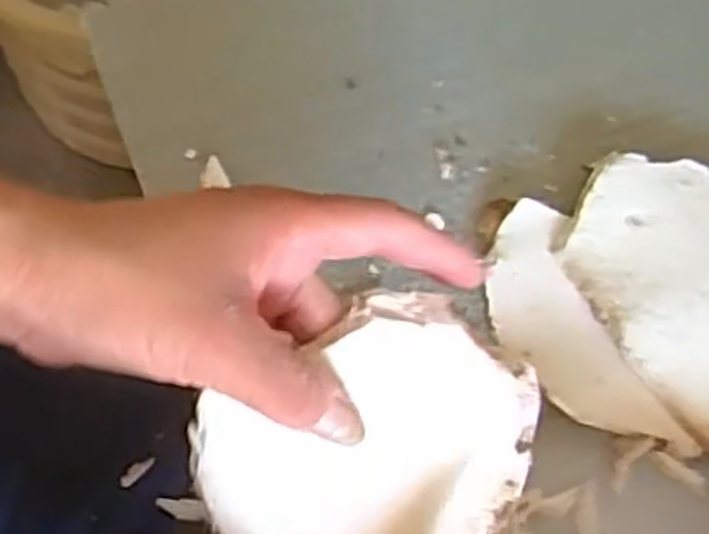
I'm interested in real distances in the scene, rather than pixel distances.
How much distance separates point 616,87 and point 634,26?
4.1 cm

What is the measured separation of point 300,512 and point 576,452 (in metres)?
0.13

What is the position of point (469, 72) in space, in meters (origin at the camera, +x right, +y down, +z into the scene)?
(0.056, -0.095, 0.477)

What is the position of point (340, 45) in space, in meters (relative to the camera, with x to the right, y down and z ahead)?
(-0.007, -0.112, 0.490)

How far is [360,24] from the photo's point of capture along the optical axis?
0.49 meters

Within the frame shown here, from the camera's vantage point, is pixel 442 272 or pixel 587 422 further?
pixel 587 422

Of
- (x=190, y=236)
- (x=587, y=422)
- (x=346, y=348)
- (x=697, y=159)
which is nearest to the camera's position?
(x=190, y=236)

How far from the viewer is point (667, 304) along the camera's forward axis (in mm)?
399

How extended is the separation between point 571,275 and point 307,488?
0.17 meters

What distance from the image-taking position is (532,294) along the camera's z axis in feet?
1.34

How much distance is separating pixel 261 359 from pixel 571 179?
0.756ft

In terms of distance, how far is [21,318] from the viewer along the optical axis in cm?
26.2

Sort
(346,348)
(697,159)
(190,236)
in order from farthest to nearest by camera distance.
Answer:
(697,159)
(346,348)
(190,236)

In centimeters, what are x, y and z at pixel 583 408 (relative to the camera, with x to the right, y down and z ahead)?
(8.9, 5.5, 37.7)

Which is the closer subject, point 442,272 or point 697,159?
point 442,272

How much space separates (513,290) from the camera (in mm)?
410

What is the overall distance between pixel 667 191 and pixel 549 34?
4.30 inches

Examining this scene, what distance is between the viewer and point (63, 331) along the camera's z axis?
0.860 ft

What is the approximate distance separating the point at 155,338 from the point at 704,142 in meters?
0.30

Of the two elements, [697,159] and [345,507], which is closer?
[345,507]

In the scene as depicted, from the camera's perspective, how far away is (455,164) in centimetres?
44.9

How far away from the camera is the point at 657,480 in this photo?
38.0cm

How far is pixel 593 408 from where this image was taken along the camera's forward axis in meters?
0.38
